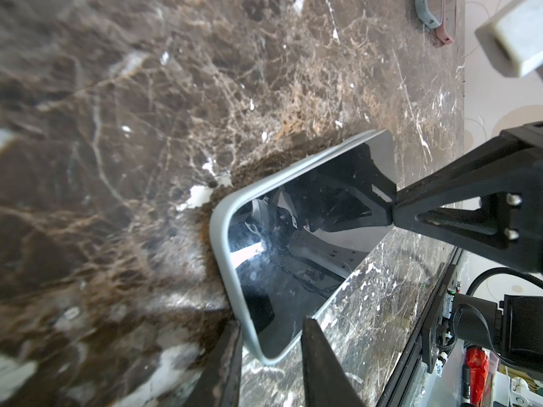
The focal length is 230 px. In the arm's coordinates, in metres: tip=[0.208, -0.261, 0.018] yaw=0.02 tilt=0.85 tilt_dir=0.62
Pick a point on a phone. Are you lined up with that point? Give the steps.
Phone: pixel (296, 229)
Going straight down, the gripper lands at: (264, 332)
Error right in the image: about 0.020 m
Error up in the image: about 0.039 m
Image right, in the arm's axes = (cos(yaw), sin(yaw)) = (cos(0.02), sin(0.02)) = (1.000, 0.020)
Image up, in the arm's axes = (-sin(yaw), cos(yaw)) = (-0.020, 1.000)
Move = error right * image right + error up * image up = 0.020 * (1.000, 0.020) + 0.039 * (-0.020, 1.000) = (0.019, 0.039) m
Goal = tip + move = (0.208, -0.261) + (0.019, 0.039) = (0.227, -0.222) m
Distance to move = sqrt(0.019^2 + 0.039^2) = 0.043 m
Lined up (within 0.02 m)? 0.043 >= 0.02, so no
